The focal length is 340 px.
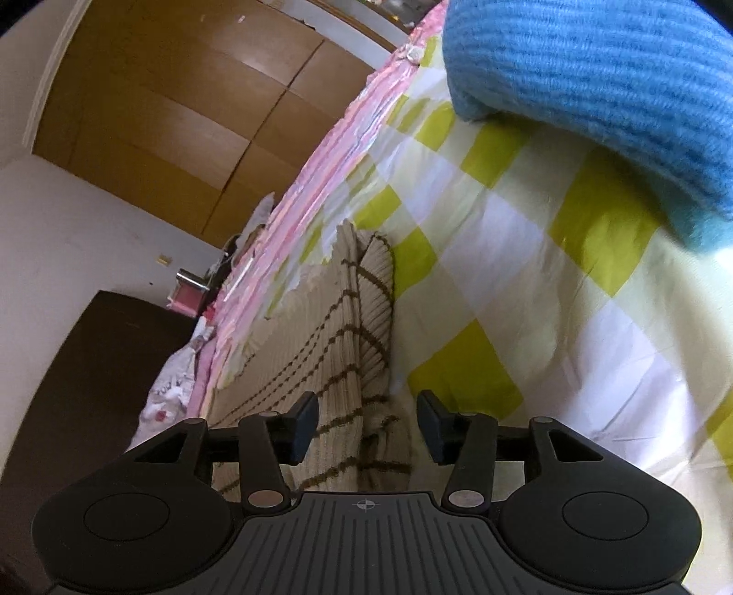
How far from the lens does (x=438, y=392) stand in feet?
0.555

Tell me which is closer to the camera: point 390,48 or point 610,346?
point 610,346

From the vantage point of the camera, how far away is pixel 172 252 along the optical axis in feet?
6.605

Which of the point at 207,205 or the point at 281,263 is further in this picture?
the point at 207,205

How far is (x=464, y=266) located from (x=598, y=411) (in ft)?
0.381

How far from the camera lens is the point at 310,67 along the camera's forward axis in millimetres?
1697

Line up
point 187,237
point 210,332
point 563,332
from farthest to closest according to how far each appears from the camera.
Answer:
point 187,237 > point 210,332 > point 563,332

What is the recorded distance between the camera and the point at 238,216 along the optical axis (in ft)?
7.376

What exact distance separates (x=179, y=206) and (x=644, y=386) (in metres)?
2.631

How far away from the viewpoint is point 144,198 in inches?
79.37

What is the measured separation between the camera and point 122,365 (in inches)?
46.23

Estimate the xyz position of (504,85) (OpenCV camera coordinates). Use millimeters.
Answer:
(44, -74, 85)

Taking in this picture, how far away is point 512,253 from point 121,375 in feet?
4.942

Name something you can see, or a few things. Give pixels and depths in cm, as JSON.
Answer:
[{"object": "blue knit garment", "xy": [595, 91], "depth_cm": 5.4}, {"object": "sheet", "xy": [527, 283], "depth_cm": 14.6}, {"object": "dark cabinet", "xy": [92, 389], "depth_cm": 101.0}, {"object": "wooden wardrobe", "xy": [183, 114], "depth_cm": 171.8}]

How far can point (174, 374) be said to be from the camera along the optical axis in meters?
0.923

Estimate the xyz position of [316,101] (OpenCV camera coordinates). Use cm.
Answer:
(-33.0, -135.9, 184.2)

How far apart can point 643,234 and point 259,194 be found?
2.393 metres

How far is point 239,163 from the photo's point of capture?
2010 millimetres
